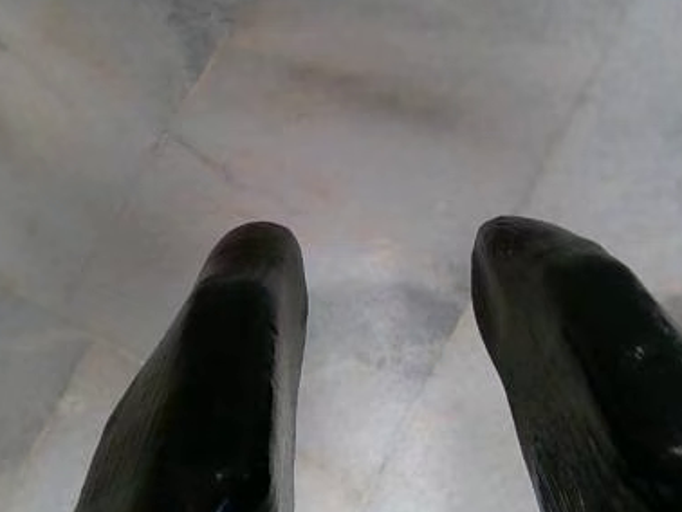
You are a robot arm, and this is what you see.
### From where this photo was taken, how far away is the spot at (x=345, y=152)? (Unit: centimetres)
69.0 cm.

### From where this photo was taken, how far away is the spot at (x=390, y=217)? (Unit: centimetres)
68.8 cm.

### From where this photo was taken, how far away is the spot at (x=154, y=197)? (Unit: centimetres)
66.9 cm.

